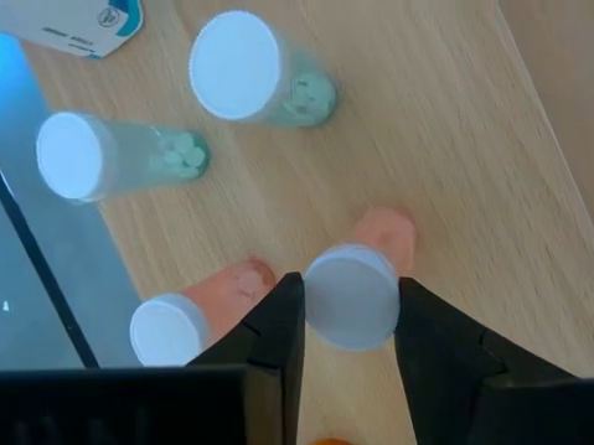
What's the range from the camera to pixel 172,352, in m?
0.12 m

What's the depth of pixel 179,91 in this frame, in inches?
7 in

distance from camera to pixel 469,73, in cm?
14 cm

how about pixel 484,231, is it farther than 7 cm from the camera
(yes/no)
yes

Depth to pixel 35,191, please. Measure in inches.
57 in

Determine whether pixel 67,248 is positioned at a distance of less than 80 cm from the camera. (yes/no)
no

